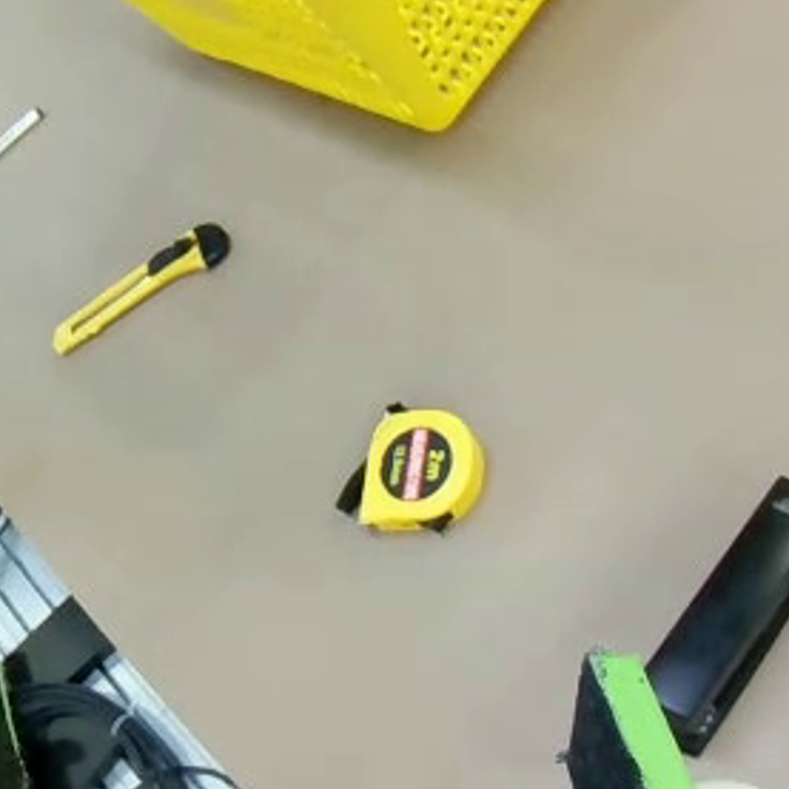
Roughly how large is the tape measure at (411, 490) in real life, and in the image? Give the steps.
Physical size ≈ 6.4 cm
Opposite edges: (390, 532), (451, 416)
Apparent size = √((451 - 390)² + (532 - 416)²) = 131 px
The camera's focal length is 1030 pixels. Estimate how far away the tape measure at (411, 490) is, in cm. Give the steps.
Distance = focal length · physical size / apparent size = 1030 · 6.4 / 131 = 50.3 cm
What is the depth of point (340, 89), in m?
0.642
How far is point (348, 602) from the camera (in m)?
0.511
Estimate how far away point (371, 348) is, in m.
0.575
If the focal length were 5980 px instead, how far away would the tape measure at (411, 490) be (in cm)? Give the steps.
Distance = focal length · physical size / apparent size = 5980 · 6.4 / 131 = 292.2 cm
